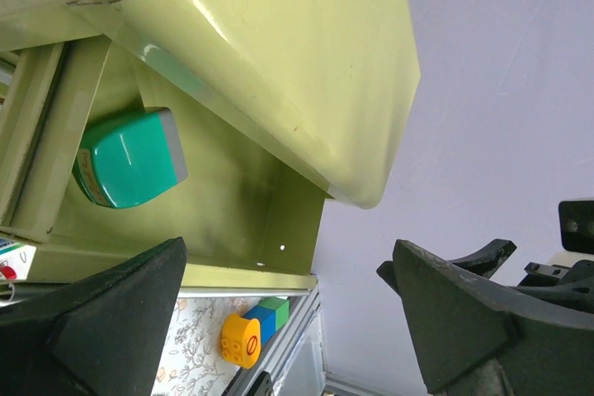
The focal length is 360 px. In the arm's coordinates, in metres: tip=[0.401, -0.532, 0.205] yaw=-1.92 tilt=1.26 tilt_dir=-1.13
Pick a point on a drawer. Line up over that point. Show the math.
Drawer: pixel (242, 210)
Spot straight below the gripper: (116, 225)
Offset right in the picture ≈ 0.123 m
Offset up in the picture ≈ -0.010 m (measured in the arm's xy plane; from this camera angle, the point appears above the landing spot)
Picture right, in the arm's axes = (cos(yaw), sin(yaw)) = (cos(-1.92), sin(-1.92)) = (-0.342, -0.940)
Picture up, in the arm's axes = (-sin(yaw), cos(yaw)) = (0.940, -0.342)
Move = offset right × picture right + offset up × picture up = 0.123 × (-0.342, -0.940) + (-0.010) × (0.940, -0.342) = (-0.051, -0.112) m
Target = tip + move = (0.401, -0.532) + (-0.051, -0.112) = (0.350, -0.644) m
Length of the move = √((-0.051)² + (-0.112)²) = 0.123 m
Already lined up (within 0.02 m)? 0.123 ≥ 0.02, so no
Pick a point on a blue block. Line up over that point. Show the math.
Blue block: pixel (260, 313)
Spot straight below the gripper: (116, 225)
Offset right in the picture ≈ 0.260 m
Offset up in the picture ≈ -0.171 m
Picture right, in the arm's axes = (cos(yaw), sin(yaw)) = (cos(-1.92), sin(-1.92)) = (-0.342, -0.940)
Picture up, in the arm's axes = (-sin(yaw), cos(yaw)) = (0.940, -0.342)
Move = offset right × picture right + offset up × picture up = 0.260 × (-0.342, -0.940) + (-0.171) × (0.940, -0.342) = (-0.250, -0.186) m
Target = tip + move = (0.401, -0.532) + (-0.250, -0.186) = (0.151, -0.718) m
Length of the move = √((-0.250)² + (-0.186)²) = 0.312 m
Already lined up (within 0.02 m)? 0.312 ≥ 0.02, so no
